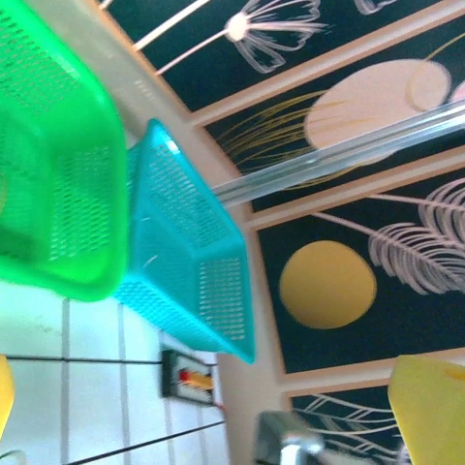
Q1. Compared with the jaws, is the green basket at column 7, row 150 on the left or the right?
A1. left

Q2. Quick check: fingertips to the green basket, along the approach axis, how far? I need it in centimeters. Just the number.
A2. 33.6

